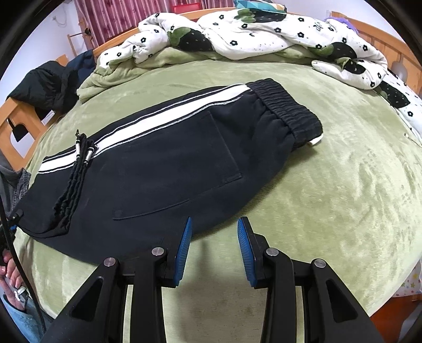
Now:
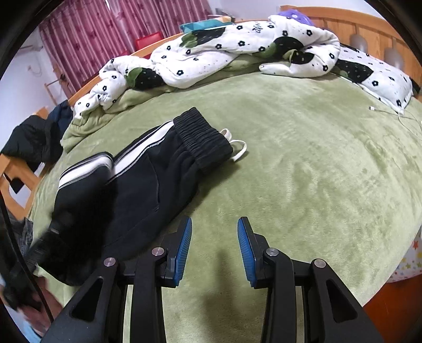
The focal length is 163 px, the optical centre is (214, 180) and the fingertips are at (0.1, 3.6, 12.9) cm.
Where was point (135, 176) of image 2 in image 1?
[189, 134]
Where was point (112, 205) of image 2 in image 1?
[155, 162]
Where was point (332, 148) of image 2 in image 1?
[383, 160]
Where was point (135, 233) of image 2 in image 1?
[204, 202]
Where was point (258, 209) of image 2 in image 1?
[338, 198]
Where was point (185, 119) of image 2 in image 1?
[265, 87]
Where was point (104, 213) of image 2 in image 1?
[143, 171]
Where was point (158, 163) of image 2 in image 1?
[226, 124]
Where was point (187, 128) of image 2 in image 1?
[271, 97]
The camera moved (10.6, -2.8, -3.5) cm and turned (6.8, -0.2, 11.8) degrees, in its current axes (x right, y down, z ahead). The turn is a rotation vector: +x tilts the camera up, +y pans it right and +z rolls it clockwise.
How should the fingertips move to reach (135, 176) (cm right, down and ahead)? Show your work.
Match in image 1: (189, 134)
Lens distortion: too large to triangulate
Depth by eye ≈ 28.2 cm
Right of the camera ≈ -14.7 cm
Down from the camera ≈ -0.6 cm
Offset = (right, down, depth) - fingertips = (-14.7, -0.6, 28.2) - (0.1, 3.6, 12.9) = (-14.8, -4.2, 15.3) cm
Between the fingers? no
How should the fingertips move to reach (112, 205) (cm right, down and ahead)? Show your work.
Match in image 1: (155, 162)
Lens distortion: too large to triangulate
Depth by eye ≈ 25.0 cm
Right of the camera ≈ -18.2 cm
Down from the camera ≈ 4.6 cm
Offset = (right, down, depth) - fingertips = (-18.2, 4.6, 25.0) - (0.1, 3.6, 12.9) = (-18.3, 1.0, 12.1) cm
Between the fingers? no
